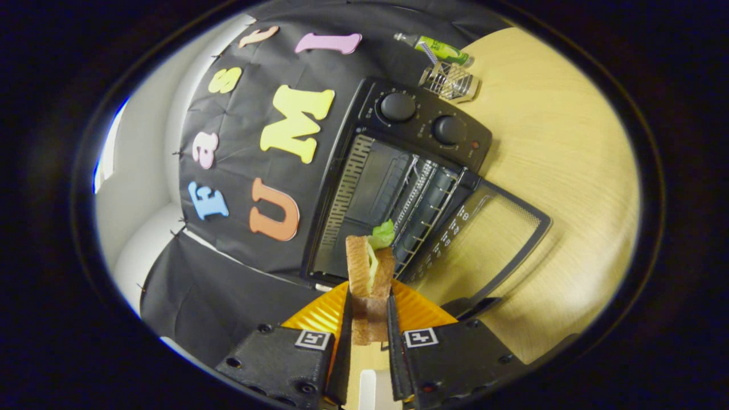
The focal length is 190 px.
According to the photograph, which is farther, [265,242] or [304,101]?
[265,242]

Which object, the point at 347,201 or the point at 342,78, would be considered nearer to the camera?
the point at 347,201

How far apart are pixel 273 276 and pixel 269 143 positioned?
823mm

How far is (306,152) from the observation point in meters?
0.693

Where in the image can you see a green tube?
[441,50]

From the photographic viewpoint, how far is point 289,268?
92.5cm

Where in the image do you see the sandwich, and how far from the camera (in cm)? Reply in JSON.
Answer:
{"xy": [370, 273], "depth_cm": 12.8}

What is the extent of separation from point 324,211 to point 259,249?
93.1 cm

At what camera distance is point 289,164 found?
727 millimetres

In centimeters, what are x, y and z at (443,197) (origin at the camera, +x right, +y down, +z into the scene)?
(9.2, -2.2, 22.0)

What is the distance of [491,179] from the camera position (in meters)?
0.190

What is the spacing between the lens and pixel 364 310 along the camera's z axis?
11.2 cm

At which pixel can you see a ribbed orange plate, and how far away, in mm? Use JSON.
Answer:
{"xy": [319, 313], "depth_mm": 89}

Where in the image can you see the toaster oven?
[398, 171]

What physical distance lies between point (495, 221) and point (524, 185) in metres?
0.057

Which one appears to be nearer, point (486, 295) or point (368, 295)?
point (368, 295)

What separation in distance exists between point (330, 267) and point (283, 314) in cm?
82.9

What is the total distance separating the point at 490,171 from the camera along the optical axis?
0.196 meters

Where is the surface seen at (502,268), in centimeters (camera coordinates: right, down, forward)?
(12.8, 6.2, 13.9)

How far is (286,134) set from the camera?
0.671m

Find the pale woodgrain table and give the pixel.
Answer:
(557,171)

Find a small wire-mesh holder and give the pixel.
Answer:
(450, 81)

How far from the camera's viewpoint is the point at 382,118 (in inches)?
6.38
